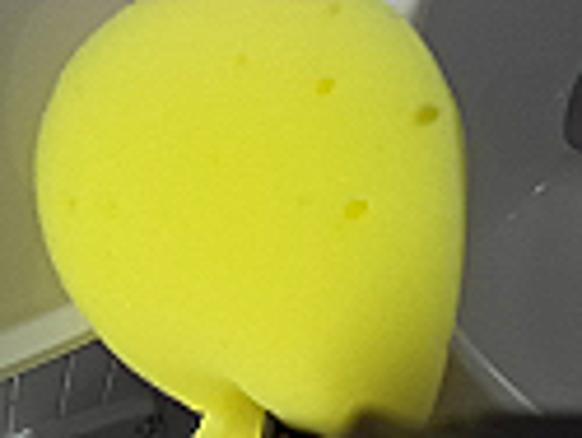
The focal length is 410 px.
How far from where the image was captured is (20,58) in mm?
141

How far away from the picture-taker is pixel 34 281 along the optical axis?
0.168 metres

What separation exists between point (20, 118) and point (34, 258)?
6.0 cm

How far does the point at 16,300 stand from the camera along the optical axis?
0.541ft

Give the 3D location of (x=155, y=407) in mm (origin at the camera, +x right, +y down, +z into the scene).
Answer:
(-276, 387, 801)

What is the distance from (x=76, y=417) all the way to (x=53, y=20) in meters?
0.741

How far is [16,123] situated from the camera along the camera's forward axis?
14.7 centimetres

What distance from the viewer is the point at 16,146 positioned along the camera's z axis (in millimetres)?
150

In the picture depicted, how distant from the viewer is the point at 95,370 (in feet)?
2.203

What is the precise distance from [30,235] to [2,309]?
0.117ft

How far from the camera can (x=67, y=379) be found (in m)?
0.633

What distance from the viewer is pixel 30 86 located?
0.478 ft

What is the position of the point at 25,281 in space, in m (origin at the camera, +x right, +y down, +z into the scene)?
(-0.116, 0.028, 0.165)

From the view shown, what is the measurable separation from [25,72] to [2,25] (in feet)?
0.055

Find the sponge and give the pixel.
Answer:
[253, 212]
